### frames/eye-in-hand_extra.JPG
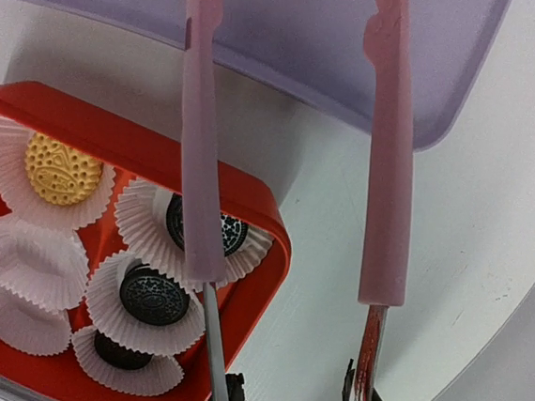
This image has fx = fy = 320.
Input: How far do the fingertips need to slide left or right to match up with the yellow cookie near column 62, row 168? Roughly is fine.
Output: left: 12 cm
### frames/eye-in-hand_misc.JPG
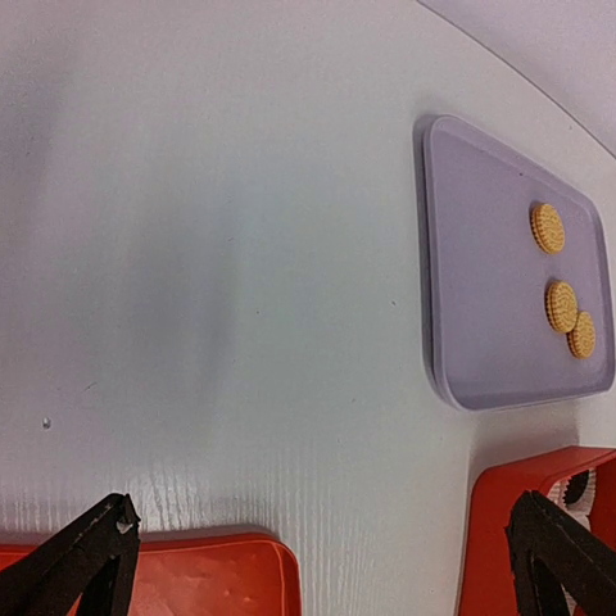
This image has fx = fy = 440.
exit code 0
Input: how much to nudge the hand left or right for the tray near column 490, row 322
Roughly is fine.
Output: right: 12 cm
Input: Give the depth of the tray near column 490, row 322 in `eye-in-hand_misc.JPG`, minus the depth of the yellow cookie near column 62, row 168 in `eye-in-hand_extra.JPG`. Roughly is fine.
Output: 17 cm
